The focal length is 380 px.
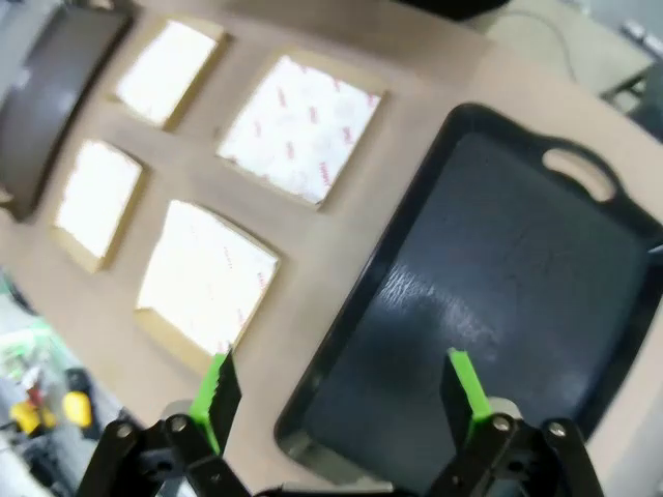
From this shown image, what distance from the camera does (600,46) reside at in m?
1.095

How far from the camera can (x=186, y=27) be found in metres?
0.412

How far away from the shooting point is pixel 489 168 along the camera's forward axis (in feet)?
1.106

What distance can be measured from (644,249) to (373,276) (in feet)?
0.975

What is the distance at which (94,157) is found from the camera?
0.411m

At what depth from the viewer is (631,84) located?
104.3 centimetres

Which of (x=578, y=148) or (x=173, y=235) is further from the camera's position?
(x=173, y=235)

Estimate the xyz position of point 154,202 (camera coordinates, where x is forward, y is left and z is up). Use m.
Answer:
(0.410, 0.211, 0.065)

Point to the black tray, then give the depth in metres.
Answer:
(497, 291), 0.330 metres

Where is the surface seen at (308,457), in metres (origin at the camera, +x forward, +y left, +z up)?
(0.341, 0.025, -0.201)

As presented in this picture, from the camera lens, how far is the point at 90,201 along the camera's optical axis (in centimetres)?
42.0

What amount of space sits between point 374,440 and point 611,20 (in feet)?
6.092

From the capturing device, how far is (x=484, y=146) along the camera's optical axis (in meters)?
0.339

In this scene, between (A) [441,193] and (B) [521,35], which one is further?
(B) [521,35]

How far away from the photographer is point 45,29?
47.3cm

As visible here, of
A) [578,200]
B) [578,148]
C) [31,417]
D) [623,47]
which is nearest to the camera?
[578,148]

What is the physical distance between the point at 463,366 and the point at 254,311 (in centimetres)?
28.4

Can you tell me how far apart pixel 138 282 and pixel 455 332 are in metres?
0.359

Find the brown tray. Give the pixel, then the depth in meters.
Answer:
(52, 84), 0.469 meters
